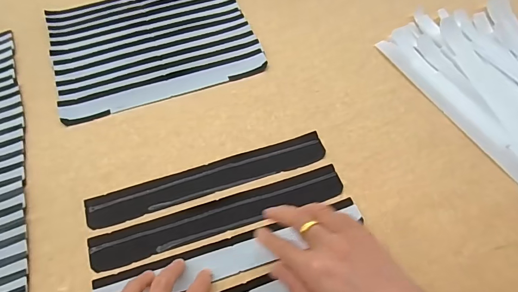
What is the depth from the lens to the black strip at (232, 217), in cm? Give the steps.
Edge pixels: (90, 257), (340, 180)
Real size parallel to the image plane ≈ 26.8 cm
Size in the image = √((340 - 90)² + (257 - 180)²) = 262 px
Focal length ≈ 370 px
Distance from the camera = focal length · real size / size in the image = 370 · 26.8 / 262 = 37.8 cm
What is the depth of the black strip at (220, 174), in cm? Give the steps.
Edge pixels: (86, 217), (322, 145)
Real size parallel to the image plane ≈ 26.9 cm
Size in the image = √((322 - 86)² + (217 - 145)²) = 247 px
Distance from the camera = focal length · real size / size in the image = 370 · 26.9 / 247 = 40.3 cm
